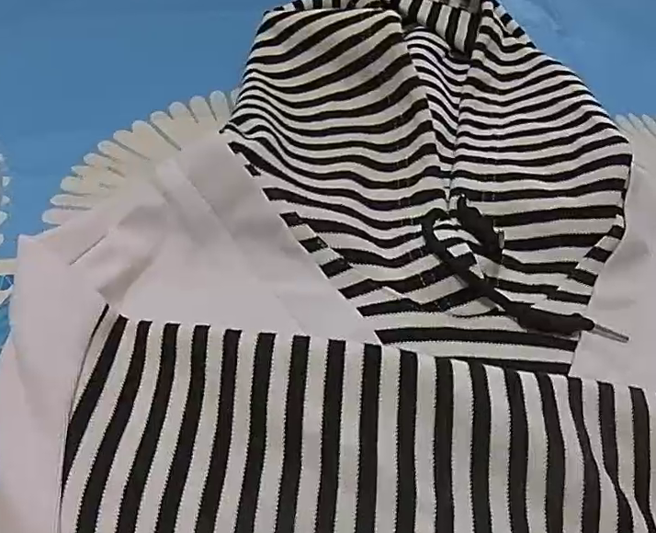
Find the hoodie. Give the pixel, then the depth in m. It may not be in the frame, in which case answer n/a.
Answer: (458, 379), 0.297 metres
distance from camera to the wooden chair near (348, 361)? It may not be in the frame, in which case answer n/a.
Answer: n/a
